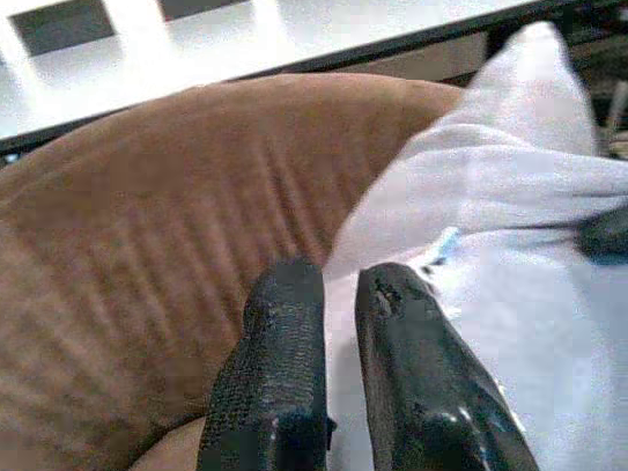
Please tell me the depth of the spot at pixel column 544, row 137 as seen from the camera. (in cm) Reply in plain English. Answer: 20.0 cm, roughly.
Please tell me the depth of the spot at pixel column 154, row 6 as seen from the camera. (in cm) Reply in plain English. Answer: 113.8 cm, roughly.
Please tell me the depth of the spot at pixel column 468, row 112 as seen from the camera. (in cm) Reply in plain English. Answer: 22.0 cm, roughly.
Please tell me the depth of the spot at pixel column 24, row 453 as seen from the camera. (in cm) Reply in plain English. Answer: 46.9 cm, roughly.
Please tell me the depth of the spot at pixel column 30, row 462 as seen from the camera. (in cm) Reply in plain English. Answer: 47.2 cm, roughly.
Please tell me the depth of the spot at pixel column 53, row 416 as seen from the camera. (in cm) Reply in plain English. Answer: 49.5 cm, roughly.
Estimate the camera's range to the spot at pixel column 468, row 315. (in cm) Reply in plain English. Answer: Somewhere near 13.8 cm.
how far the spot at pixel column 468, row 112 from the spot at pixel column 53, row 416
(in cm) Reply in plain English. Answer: Estimated: 51.5 cm.
